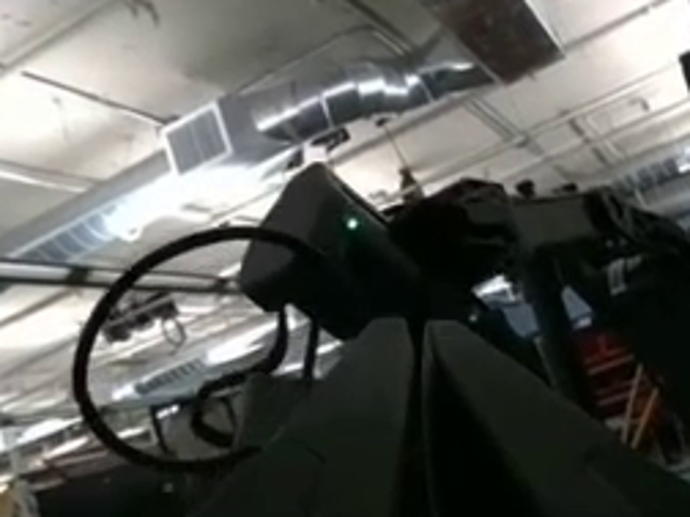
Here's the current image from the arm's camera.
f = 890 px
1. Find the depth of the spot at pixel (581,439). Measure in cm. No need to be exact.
Approximately 7 cm
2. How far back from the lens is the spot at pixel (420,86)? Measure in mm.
Approximately 3307 mm
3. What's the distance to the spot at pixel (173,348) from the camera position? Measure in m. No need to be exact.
Approximately 4.51 m
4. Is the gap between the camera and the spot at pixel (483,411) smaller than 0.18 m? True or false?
True
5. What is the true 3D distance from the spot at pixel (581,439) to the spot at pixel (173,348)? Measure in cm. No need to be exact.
Approximately 455 cm
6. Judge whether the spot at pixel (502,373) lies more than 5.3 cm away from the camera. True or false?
True
